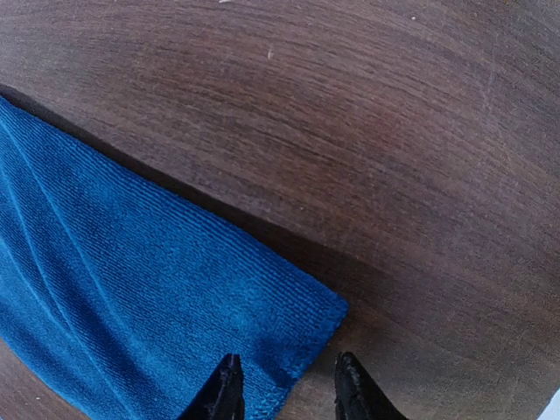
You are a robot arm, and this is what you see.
Estimate the distance from the camera to the spot at pixel (297, 282). Roughly is fine.
The spot at pixel (297, 282) sits about 96 mm away.
Could you tell me how far apart the spot at pixel (60, 243) and the spot at pixel (440, 195) really are? Roughly is fine.
Close to 161 mm.
please estimate depth for the spot at pixel (430, 83)
Roughly is fine.
91 mm.
Is the gap between the camera and the spot at pixel (164, 178) smaller than 260 mm? Answer yes or no.
yes
Tell me the distance from the viewpoint to the spot at pixel (423, 248). Roughly is fine.
It's 96 mm away.
Give the 3D distance separating the spot at pixel (423, 248) and the spot at pixel (164, 178). Roughly is fine.
Straight line: 98 mm.
